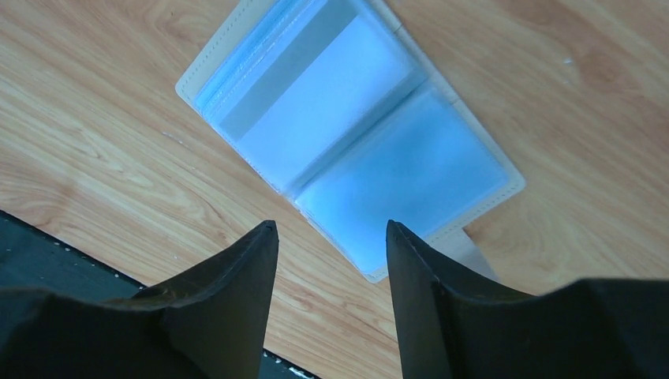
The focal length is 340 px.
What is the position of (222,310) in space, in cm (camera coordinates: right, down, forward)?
(-2.6, 3.0, 8.1)

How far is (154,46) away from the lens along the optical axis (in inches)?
6.78

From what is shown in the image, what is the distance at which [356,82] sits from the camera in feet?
0.514

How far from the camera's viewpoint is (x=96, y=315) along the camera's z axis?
0.141 ft

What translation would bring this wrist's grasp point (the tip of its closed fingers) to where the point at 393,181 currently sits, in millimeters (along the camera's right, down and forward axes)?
(38, -21, 28)

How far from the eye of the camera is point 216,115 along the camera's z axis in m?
0.173

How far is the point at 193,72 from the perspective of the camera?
172 mm

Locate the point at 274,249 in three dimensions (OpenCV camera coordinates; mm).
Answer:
(-25, 28, 151)

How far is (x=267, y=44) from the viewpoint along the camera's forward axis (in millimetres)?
157

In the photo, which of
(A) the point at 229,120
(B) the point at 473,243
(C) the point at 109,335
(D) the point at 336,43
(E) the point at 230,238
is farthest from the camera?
(E) the point at 230,238

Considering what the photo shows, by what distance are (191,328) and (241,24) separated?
0.468 feet

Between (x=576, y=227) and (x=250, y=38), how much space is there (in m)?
0.197

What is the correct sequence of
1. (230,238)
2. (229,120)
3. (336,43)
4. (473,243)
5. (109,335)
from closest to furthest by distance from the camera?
(109,335) < (336,43) < (229,120) < (473,243) < (230,238)

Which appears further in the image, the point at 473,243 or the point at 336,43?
the point at 473,243

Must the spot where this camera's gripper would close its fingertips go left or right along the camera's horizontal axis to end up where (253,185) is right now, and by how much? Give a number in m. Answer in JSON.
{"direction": "left", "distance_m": 0.039}

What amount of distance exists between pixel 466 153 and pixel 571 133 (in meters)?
0.052

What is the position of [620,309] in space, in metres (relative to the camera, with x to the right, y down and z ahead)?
(0.028, 0.012, 0.033)

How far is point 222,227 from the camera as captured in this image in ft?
0.701

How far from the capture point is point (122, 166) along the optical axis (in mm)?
204

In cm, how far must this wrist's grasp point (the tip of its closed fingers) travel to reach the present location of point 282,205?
5.8

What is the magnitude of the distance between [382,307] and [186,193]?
5.72 inches

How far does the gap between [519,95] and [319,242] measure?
0.134m

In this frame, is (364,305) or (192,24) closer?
(192,24)

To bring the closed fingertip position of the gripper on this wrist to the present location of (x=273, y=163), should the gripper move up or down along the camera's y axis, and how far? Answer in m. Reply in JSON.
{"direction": "up", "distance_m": 0.031}

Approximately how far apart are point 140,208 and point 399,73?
17.7cm

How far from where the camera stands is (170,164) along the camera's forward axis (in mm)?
200
